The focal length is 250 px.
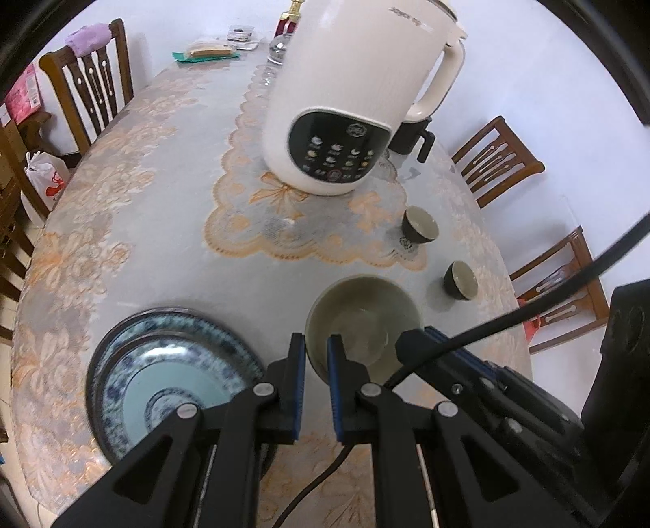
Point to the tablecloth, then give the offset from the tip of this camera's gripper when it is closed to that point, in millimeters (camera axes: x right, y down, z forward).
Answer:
[142, 244], offset (-183, -70, 87)

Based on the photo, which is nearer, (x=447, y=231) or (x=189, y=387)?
(x=189, y=387)

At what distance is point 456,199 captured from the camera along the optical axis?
17.78 inches

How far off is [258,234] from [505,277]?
1.554ft

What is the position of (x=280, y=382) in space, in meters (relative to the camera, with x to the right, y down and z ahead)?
(-0.012, 0.038, 0.083)

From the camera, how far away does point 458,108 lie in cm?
91.4

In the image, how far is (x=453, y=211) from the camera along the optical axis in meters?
0.42

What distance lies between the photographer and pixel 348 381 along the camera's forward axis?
8.3cm

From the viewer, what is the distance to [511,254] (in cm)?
90.1

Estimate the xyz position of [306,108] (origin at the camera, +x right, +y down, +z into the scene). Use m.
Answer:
(-0.007, -0.164, 0.202)

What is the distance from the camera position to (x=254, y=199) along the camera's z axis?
0.938 feet

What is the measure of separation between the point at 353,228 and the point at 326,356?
222 millimetres

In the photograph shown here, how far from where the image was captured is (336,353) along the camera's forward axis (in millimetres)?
100

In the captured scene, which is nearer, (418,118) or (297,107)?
(297,107)

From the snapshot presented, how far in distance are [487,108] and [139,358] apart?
5.159 feet

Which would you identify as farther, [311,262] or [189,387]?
[311,262]

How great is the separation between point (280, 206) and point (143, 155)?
0.23m

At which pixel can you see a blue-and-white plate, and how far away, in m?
(170, 374), 0.168 m

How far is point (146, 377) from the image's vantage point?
6.22 inches
